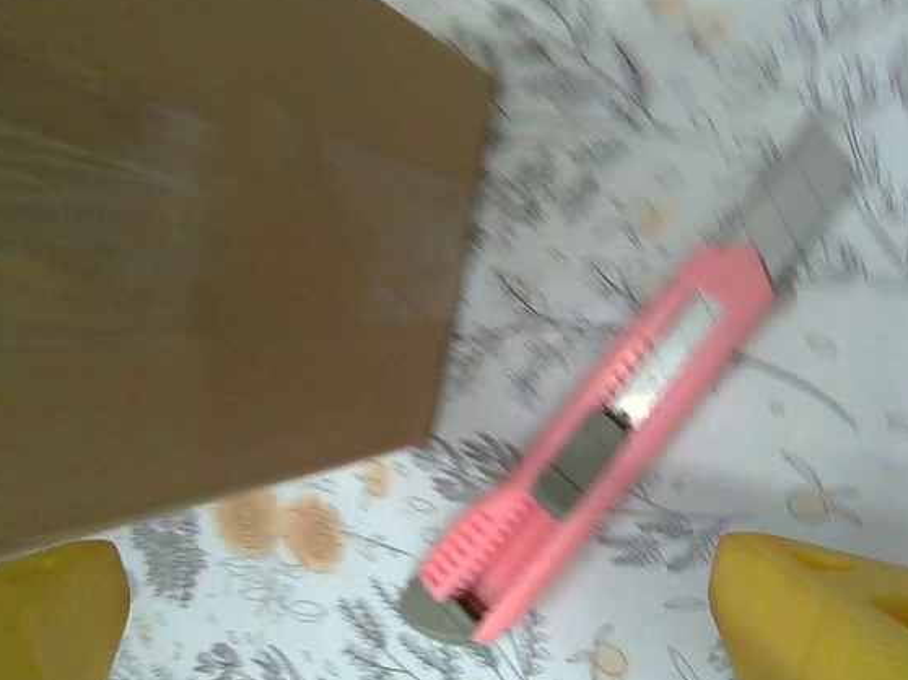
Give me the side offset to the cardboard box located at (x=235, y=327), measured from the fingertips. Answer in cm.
left: 4.1

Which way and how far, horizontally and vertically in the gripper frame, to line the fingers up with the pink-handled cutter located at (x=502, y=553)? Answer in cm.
right: 2.8 and down: 8.0

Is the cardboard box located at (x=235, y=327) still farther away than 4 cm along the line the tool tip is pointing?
yes

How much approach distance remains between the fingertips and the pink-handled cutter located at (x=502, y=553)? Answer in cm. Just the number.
8.3

